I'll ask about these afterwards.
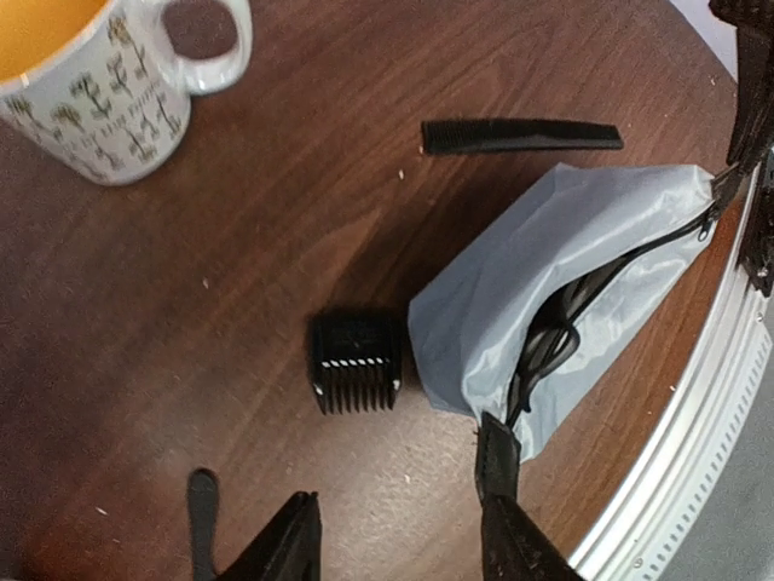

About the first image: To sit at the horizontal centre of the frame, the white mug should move right.
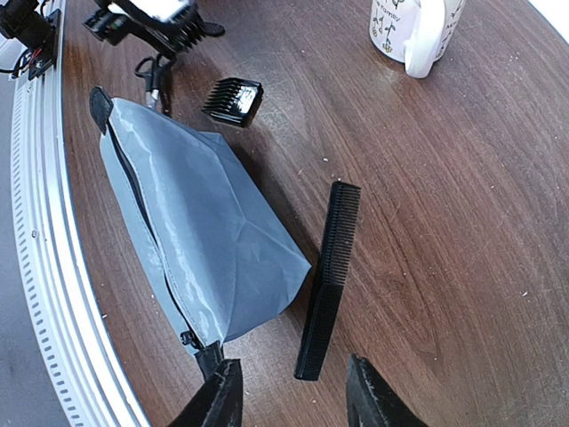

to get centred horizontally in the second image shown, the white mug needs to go left.
